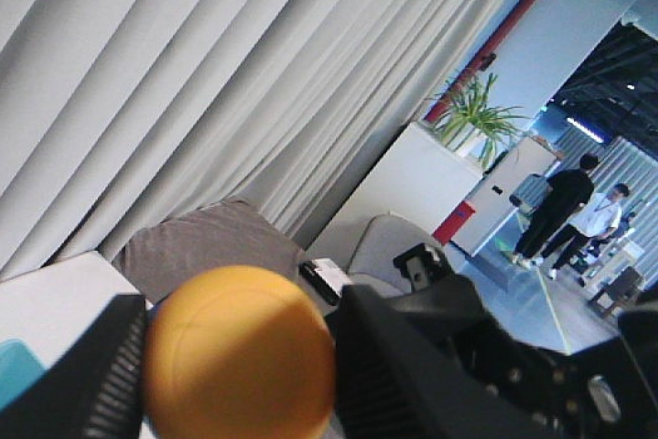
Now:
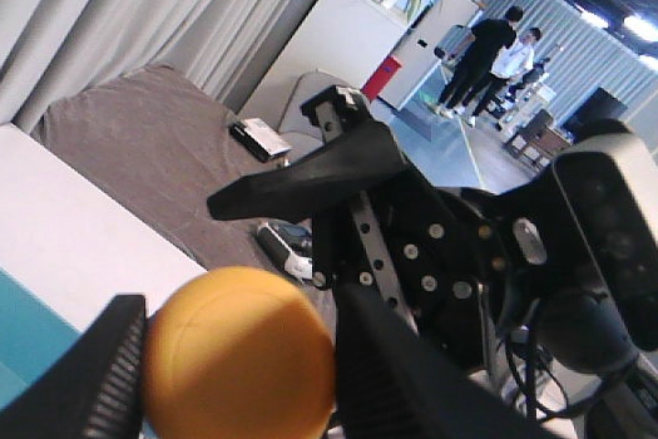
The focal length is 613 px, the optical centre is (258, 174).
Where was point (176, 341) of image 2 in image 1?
moved
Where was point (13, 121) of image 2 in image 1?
[97, 248]
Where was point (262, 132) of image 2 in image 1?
[332, 273]
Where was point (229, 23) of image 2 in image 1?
[306, 164]
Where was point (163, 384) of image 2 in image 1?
moved
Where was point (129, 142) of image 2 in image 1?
hidden
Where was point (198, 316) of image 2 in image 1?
moved
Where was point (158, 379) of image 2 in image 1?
moved
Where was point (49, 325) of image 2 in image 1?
out of view
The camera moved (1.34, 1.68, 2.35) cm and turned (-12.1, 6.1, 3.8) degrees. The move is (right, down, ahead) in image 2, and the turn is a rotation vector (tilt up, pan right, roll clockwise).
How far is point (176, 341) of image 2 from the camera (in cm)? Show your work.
In image 1: it moved, so can't triangulate
Depth by eye ≈ 10.6 cm
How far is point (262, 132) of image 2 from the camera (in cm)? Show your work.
In image 1: (332, 273)
Lens distortion: small
Without the rotation = (332, 273) rotated by (12.1, -6.1, -3.8) degrees = (268, 140)
Shift in y = 140 - 132 = 8 px, too small to triangulate
Depth by eye ≈ 157.8 cm
